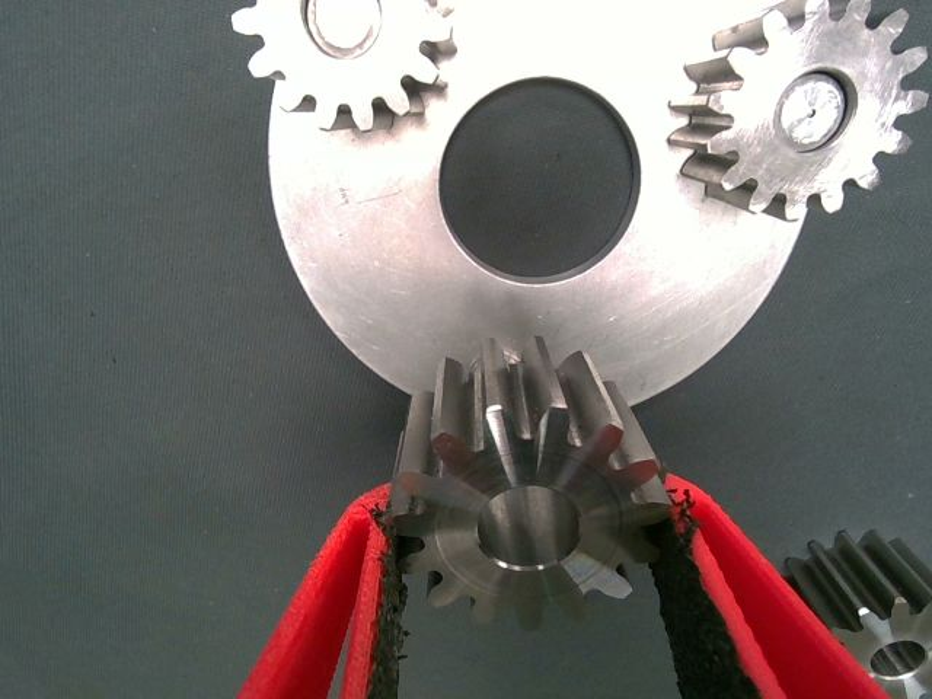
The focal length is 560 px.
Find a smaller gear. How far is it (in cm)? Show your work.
Pixel: (360, 61)
Edges: (249, 65), (436, 65)
Span in pixels = 436 - 249 = 187 px
Physical span ≈ 3.6 cm
Depth = focal length × physical span / span in pixels = 560 × 3.6 / 187 = 10.8 cm
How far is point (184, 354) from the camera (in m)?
0.167
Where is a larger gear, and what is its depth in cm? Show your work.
Pixel: (529, 488)
Edges: (394, 520), (646, 442)
Span in pixels = √((646 - 394)² + (520 - 442)²) = 264 px
Physical span ≈ 3.9 cm
Depth = focal length × physical span / span in pixels = 560 × 3.9 / 264 = 8.3 cm
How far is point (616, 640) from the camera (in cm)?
20.8
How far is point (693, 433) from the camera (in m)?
0.174
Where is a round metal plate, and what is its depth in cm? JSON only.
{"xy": [383, 268], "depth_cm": 14.8}
